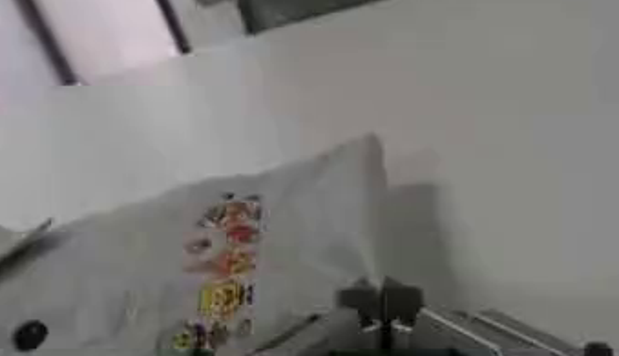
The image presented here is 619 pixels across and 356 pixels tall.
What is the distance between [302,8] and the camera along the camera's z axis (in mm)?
1484

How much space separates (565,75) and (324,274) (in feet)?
0.664

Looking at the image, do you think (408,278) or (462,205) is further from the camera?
(462,205)

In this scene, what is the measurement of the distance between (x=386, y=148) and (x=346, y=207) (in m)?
0.079

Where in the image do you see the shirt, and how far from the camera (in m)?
[123, 342], 0.266 m

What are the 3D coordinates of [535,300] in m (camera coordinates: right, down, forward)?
(0.086, 0.046, 0.223)

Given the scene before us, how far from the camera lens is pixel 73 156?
48.1 cm

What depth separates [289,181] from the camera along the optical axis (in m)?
0.316

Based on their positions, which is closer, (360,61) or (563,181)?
(563,181)

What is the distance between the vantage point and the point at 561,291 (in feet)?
0.728

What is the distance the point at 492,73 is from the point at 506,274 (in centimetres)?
18.3

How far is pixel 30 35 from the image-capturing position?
1.911 metres

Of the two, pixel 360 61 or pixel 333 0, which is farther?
pixel 333 0

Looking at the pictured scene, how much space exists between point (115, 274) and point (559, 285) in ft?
0.673

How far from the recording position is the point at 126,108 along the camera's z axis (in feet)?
1.753

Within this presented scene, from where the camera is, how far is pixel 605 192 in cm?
25.8

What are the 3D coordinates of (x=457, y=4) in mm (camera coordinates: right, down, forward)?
(125, -146, 498)

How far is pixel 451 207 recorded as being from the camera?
0.934 feet
